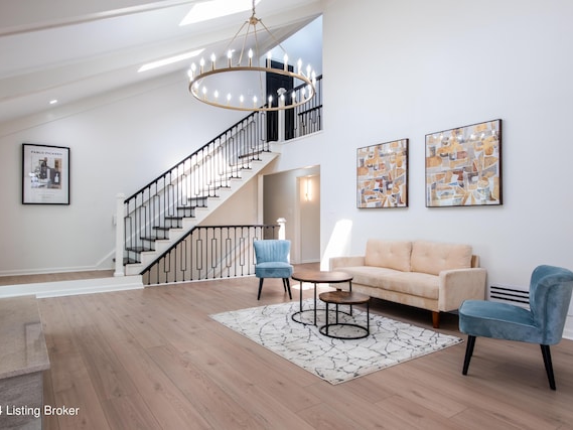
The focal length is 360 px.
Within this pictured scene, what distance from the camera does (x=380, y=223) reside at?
5803 millimetres

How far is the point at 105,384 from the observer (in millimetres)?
2697

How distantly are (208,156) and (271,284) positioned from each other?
142 inches

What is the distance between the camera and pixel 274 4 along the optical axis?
20.9 ft

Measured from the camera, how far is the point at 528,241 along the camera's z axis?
4.02 metres

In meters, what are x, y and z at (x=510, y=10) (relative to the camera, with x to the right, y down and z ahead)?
(2.58, -2.36, 4.19)

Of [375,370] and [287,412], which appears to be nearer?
[287,412]

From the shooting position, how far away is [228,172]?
27.6 ft

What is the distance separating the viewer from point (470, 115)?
4553mm

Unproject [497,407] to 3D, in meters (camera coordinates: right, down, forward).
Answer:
(1.38, 1.26, 2.37)

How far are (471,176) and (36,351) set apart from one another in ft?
15.1

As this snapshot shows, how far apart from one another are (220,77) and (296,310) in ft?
21.6

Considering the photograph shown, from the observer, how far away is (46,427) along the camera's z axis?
2.16 m

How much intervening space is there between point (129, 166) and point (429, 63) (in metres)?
5.92

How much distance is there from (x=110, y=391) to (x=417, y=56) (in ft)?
17.7

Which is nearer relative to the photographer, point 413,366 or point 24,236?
point 413,366

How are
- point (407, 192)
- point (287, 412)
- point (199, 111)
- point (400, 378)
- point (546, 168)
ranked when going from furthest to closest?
1. point (199, 111)
2. point (407, 192)
3. point (546, 168)
4. point (400, 378)
5. point (287, 412)

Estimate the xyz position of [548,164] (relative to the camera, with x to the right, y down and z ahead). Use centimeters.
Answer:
(279, -54, 386)

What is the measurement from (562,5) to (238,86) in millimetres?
6890

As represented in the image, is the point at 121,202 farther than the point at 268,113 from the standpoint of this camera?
No

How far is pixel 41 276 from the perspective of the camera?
634 cm

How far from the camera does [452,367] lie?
3016 millimetres

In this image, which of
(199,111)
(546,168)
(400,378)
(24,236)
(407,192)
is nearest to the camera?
(400,378)
